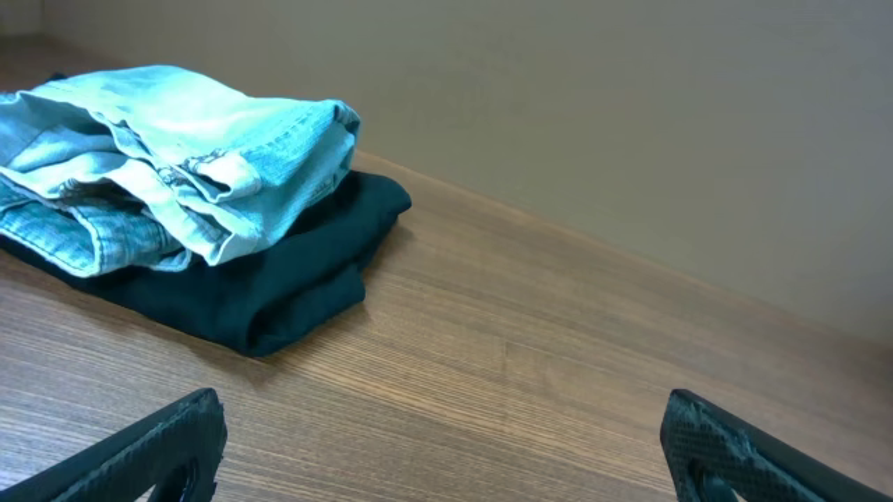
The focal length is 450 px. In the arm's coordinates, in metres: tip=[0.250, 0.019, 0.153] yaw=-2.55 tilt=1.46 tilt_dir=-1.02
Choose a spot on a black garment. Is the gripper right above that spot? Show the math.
Black garment: at (279, 272)
Where the gripper would land: below the image
Offset right in the image ≈ -0.070 m
Offset up in the image ≈ 0.179 m
Image right, in the arm's axes = (cos(yaw), sin(yaw)) = (cos(-2.55), sin(-2.55)) = (-0.830, -0.558)
Image up, in the arm's axes = (-sin(yaw), cos(yaw)) = (0.558, -0.830)
Move = offset right × image right + offset up × image up = -0.070 × (-0.830, -0.558) + 0.179 × (0.558, -0.830) = (0.158, -0.110) m
Goal = tip + move = (0.250, 0.019) + (0.158, -0.110) = (0.408, -0.091) m
Length of the move = √(0.158² + (-0.110)²) = 0.193 m
Lined up (within 0.02 m)? 0.193 ≥ 0.02, so no
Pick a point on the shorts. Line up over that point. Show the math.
Shorts: at (166, 154)
Where the gripper would land: below the image
Offset right in the image ≈ -0.155 m
Offset up in the image ≈ 0.202 m
Image right, in the arm's axes = (cos(yaw), sin(yaw)) = (cos(-2.55), sin(-2.55)) = (-0.830, -0.558)
Image up, in the arm's axes = (-sin(yaw), cos(yaw)) = (0.558, -0.830)
Move = offset right × image right + offset up × image up = -0.155 × (-0.830, -0.558) + 0.202 × (0.558, -0.830) = (0.241, -0.081) m
Goal = tip + move = (0.250, 0.019) + (0.241, -0.081) = (0.491, -0.062) m
Length of the move = √(0.241² + (-0.081)²) = 0.254 m
Lined up before the move (within 0.02 m)? 0.254 ≥ 0.02, so no
